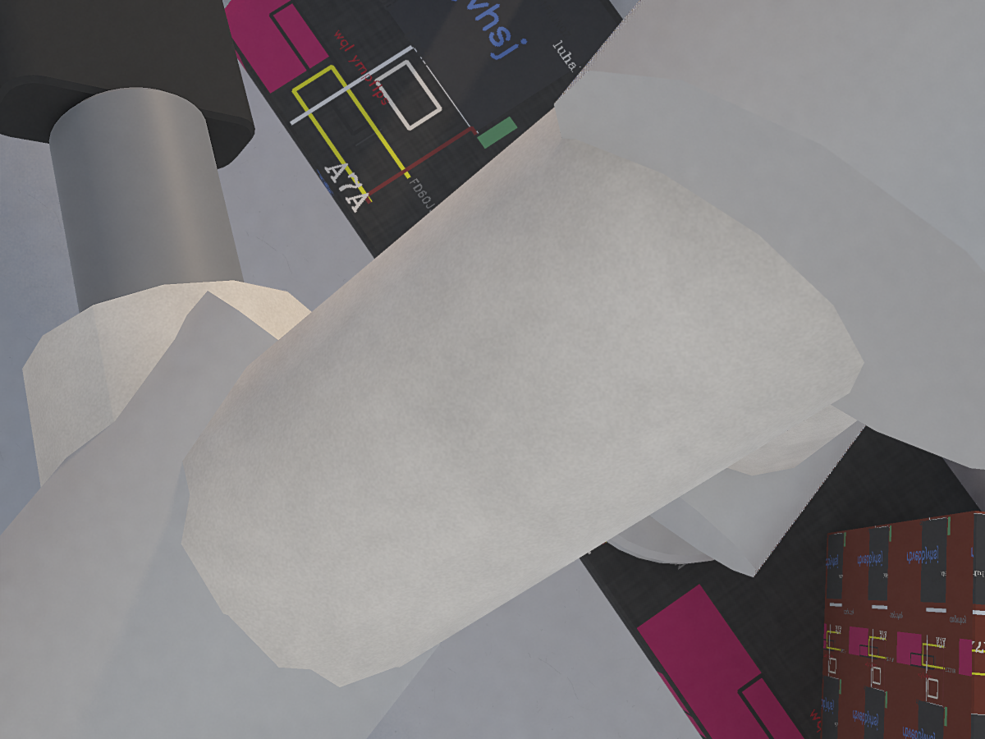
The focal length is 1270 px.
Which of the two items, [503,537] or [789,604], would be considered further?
[789,604]

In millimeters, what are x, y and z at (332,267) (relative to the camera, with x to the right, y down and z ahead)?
(-190, -121, 1504)

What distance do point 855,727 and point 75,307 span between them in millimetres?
1119

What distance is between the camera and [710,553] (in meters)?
0.57

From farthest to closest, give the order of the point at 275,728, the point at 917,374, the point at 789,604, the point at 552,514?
the point at 789,604
the point at 275,728
the point at 552,514
the point at 917,374

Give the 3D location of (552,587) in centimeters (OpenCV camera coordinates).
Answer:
(6.8, 24.8, 144.3)

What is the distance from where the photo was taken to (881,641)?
23.85 inches

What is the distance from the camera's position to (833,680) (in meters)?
0.68

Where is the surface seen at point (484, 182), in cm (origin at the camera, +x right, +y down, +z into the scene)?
(-0.2, -3.7, 25.4)

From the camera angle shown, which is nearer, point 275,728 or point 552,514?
point 552,514

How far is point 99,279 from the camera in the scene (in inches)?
13.71

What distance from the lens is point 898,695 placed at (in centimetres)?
57.6

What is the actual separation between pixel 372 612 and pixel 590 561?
1.480ft

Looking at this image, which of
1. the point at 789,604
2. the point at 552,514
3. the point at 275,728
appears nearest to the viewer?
the point at 552,514

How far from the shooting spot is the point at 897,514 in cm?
72.1

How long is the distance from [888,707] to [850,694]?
61 millimetres

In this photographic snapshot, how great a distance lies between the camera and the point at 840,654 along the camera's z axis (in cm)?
67.4

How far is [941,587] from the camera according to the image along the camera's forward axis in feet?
1.75

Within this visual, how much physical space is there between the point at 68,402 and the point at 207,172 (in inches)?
3.45

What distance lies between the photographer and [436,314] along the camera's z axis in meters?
0.25

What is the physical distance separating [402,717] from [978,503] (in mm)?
852

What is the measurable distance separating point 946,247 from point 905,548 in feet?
1.45

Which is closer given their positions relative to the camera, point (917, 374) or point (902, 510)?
point (917, 374)
